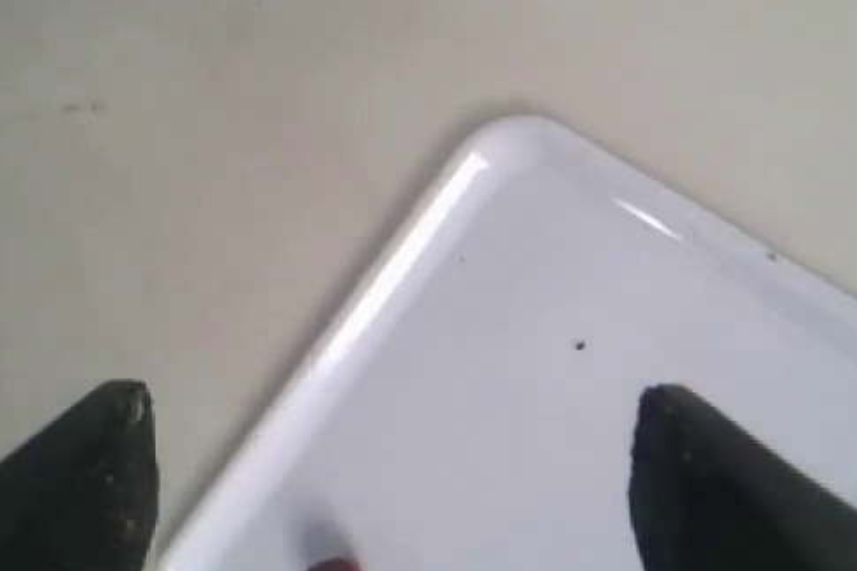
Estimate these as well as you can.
Aiming the tool tip at the glossy white plastic tray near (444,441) without moving forward requires 2 centimetres to the right and 11 centimetres down.
The fingertips would come level with the glossy white plastic tray after a forward move of 16 centimetres.
